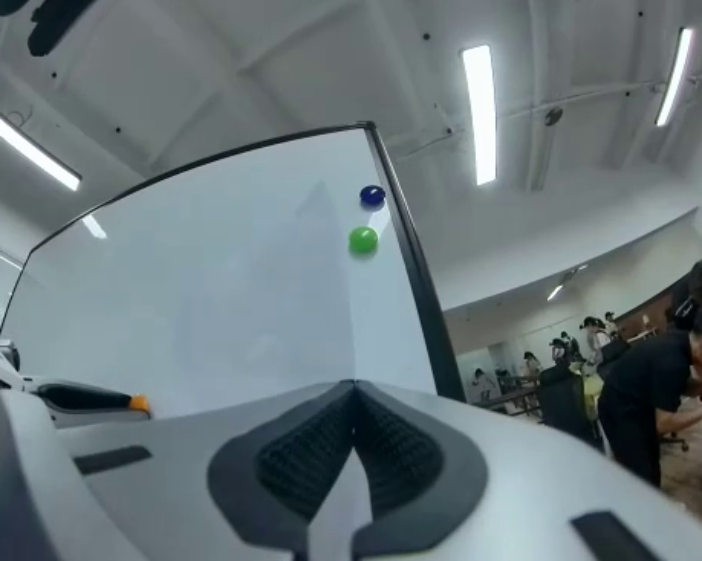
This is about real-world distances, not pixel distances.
Distance, point [500, 208] to point [485, 156]? -> 1.92 m.
Are the camera and point [500, 208] separated by more than 1.9 m? True or false? -> True.
is the camera less than 1 m away from point [536, 147]
True or false? -> False.
Range to point [554, 205]? -> 2.75 m.
How far off is point [462, 320] from point [485, 358]? -> 0.84 m.
distance from camera to point [462, 320]? -> 4.19 m.
